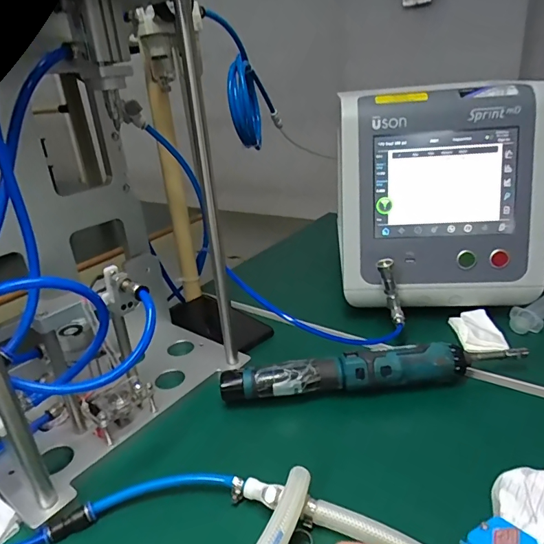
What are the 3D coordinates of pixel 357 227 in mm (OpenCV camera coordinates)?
(113, -58, 565)

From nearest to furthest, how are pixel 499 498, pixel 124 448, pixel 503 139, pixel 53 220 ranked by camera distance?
1. pixel 499 498
2. pixel 124 448
3. pixel 53 220
4. pixel 503 139

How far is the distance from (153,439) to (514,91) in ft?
1.85

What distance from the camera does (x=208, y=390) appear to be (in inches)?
18.55

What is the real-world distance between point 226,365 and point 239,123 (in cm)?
35.2

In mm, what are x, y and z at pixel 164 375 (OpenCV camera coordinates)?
(-128, 123, 507)

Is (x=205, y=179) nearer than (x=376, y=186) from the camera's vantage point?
Yes

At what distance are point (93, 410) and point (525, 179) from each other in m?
0.56

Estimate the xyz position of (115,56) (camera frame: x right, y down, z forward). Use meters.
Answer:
(-0.140, -0.193, 0.382)

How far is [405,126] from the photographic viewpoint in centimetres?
53.4

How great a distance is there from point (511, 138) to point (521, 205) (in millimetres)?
82

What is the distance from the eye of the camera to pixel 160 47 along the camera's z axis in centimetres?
52.0

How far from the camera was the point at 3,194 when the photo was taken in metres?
0.34

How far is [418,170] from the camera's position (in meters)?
0.56

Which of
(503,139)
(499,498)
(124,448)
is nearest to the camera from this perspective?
(499,498)

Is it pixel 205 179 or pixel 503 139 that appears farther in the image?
pixel 503 139

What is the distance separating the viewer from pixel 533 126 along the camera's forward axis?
0.52 m

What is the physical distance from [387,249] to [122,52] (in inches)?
14.85

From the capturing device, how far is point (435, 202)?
62.9cm

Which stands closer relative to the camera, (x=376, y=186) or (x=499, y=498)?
(x=499, y=498)

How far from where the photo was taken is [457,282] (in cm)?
54.9

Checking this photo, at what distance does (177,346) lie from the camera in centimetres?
56.6

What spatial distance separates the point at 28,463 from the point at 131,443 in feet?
0.34
